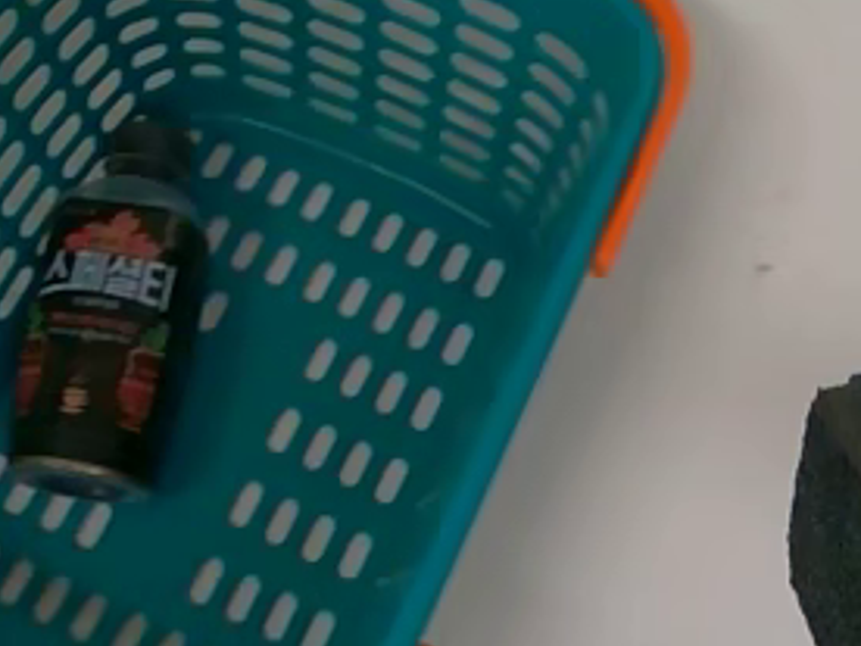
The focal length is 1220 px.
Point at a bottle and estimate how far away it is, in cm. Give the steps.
Location: (107, 313)
Opposite edges: (70, 490), (159, 123)
Size in pixels = √((159 − 70)² + (490 − 123)²) = 378 px
Real size ≈ 16.9 cm
Depth = focal length × real size / size in pixels = 1220 × 16.9 / 378 = 54.5 cm
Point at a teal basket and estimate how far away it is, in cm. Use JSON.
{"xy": [472, 360], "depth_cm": 57.4}
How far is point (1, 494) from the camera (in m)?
0.54
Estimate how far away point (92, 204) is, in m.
0.52
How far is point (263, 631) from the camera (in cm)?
52.7
